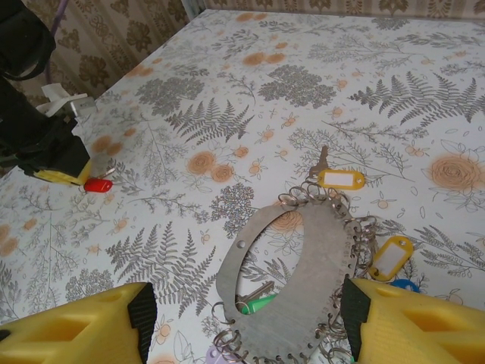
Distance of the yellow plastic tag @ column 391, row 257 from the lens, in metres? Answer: 0.259m.
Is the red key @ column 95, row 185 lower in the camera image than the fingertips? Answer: No.
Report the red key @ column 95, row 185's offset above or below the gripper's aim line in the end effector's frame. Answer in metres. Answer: Down by 0.118m.
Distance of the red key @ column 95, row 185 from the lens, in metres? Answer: 0.437m.
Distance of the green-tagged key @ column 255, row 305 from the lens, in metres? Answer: 0.270m.
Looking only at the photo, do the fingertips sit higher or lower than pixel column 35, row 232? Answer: Lower.
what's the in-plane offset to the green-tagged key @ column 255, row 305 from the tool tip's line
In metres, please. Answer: Right by 0.009m, down by 0.145m.
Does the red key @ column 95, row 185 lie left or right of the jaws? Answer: Left.
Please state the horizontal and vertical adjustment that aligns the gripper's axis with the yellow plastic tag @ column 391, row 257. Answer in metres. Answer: Right by 0.129m, down by 0.099m.
